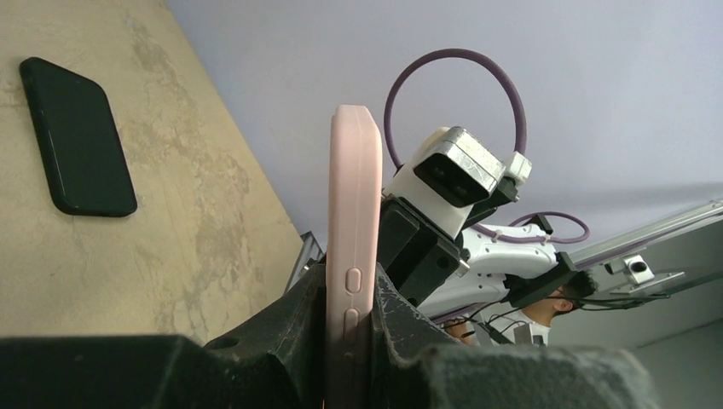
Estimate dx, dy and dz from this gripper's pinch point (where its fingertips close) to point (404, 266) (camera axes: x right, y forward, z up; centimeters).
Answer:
(3.2, 8.5, -1.2)

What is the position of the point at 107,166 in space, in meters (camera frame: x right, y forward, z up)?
(-0.250, 0.350, 0.040)

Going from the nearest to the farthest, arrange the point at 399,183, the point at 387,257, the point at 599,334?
the point at 387,257 < the point at 399,183 < the point at 599,334

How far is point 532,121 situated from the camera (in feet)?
2.33

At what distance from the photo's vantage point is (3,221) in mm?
260

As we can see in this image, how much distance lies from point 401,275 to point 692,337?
377.6 centimetres

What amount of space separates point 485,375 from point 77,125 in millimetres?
423

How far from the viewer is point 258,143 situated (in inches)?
29.07

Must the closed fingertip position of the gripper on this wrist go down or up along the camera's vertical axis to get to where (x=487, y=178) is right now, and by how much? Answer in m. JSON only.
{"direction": "up", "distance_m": 0.042}

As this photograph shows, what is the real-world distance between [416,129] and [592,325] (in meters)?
2.92

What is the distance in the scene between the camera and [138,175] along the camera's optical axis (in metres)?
0.40

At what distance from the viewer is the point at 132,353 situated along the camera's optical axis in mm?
32

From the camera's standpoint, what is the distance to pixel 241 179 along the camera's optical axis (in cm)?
63.1

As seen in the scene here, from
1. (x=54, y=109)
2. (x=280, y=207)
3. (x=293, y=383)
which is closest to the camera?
(x=293, y=383)

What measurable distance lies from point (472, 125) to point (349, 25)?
0.973ft

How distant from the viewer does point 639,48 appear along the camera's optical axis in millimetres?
658

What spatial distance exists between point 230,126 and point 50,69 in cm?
33.9

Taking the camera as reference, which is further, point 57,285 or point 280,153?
point 280,153

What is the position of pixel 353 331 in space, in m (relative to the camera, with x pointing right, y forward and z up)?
(-0.003, 0.092, -0.031)

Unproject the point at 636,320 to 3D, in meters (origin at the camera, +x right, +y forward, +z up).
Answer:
(2.111, 2.837, -0.883)

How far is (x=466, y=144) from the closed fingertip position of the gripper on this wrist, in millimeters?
109

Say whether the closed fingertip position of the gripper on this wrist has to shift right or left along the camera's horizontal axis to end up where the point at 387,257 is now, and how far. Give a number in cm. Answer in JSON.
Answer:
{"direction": "right", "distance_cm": 2.0}

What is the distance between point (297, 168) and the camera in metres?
0.76

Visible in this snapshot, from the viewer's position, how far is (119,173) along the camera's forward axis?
36.2 cm

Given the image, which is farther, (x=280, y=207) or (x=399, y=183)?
(x=280, y=207)

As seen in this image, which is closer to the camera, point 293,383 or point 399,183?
point 293,383

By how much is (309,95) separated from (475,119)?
32.3cm
